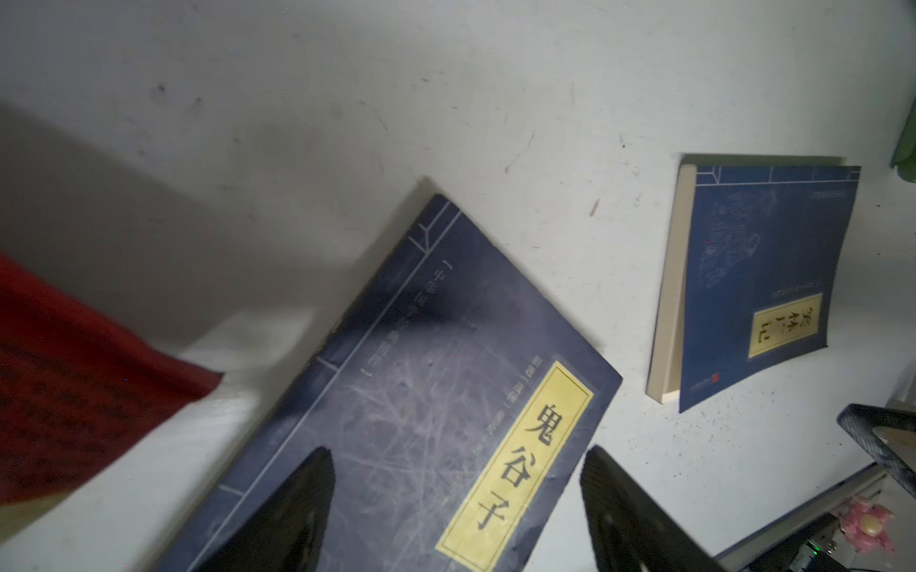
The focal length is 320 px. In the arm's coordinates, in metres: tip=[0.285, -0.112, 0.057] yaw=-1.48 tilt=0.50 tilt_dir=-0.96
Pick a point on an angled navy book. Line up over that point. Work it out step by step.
Angled navy book: at (421, 395)
Spot straight below the gripper: (417, 396)
Gap right in the image ≈ 0.002 m
Gap up in the image ≈ 0.000 m
Image right, in the arm's axes = (cos(yaw), sin(yaw)) = (cos(-1.48), sin(-1.48)) = (0.091, -0.996)
Image up, in the arm's axes = (-sin(yaw), cos(yaw)) = (0.996, 0.091)
Move = gap right × image right + gap up × image up = 0.002 × (0.091, -0.996) + 0.000 × (0.996, 0.091) = (0.000, -0.002) m
Goal = tip + move = (0.285, -0.112) + (0.000, -0.002) = (0.285, -0.114) m
Distance to move = √(0.000² + (-0.002)²) = 0.002 m
Lined up before the move (within 0.02 m)? 0.002 < 0.02, so yes
